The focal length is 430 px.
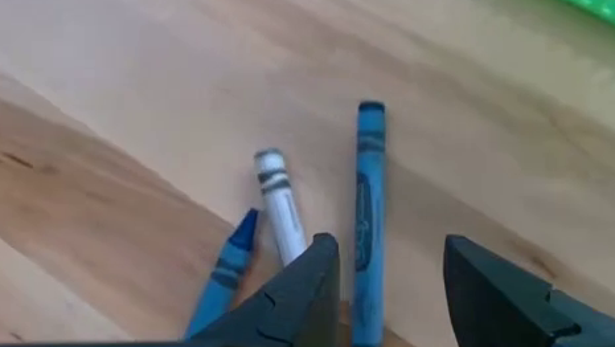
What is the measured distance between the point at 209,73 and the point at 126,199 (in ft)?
0.157

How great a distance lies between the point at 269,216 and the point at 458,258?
62mm

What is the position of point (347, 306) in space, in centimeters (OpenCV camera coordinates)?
(1.2, 3.9, 12.5)

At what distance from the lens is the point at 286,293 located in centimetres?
7.2

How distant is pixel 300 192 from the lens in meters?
0.133

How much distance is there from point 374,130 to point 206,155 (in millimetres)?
53

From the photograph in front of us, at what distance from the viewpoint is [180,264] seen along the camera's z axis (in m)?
0.135

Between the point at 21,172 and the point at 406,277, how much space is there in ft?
0.417

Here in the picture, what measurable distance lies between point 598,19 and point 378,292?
4.32 inches

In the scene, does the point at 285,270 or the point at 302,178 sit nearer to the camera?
the point at 285,270

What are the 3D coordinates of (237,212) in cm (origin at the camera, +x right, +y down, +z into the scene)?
(-2.1, 1.2, 13.5)

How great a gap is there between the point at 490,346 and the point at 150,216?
0.106 metres

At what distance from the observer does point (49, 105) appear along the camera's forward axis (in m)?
0.152

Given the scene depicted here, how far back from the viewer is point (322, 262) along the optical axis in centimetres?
8.5

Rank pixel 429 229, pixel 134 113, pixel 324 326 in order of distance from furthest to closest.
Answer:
pixel 134 113 → pixel 429 229 → pixel 324 326

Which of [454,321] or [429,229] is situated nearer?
[454,321]

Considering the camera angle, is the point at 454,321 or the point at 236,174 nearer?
the point at 454,321

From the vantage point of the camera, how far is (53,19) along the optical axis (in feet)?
0.517

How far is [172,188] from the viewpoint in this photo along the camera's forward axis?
5.51 inches

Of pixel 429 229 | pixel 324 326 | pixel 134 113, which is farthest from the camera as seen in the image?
pixel 134 113

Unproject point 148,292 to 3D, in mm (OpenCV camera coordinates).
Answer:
(-47, 36, 135)

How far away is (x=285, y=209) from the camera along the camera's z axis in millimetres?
128

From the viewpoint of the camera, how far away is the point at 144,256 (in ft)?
0.451
